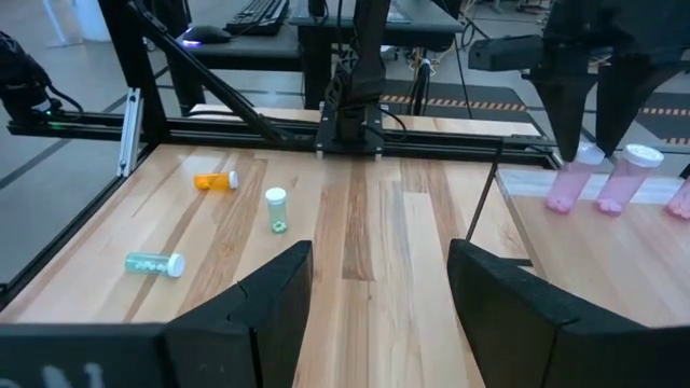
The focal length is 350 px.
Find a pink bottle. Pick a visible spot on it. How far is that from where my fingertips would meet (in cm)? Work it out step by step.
Where the fingertips would meet: at (383, 254), depth ≈ 10.9 cm
Pink bottle: at (640, 160), depth ≈ 27.8 cm
Ahead = object depth - fingertip depth = 27.8 - 10.9 = 16.9 cm
Right of the fingertips ≈ 22.4 cm
Down from the fingertips ≈ -4.7 cm
Total distance = √(ahead² + right² + down²) = √(16.9² + 22.4² + (-4.7)²) = 28.5 cm
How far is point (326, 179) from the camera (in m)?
0.589
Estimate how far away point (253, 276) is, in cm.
7.9
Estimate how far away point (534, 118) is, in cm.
283.8
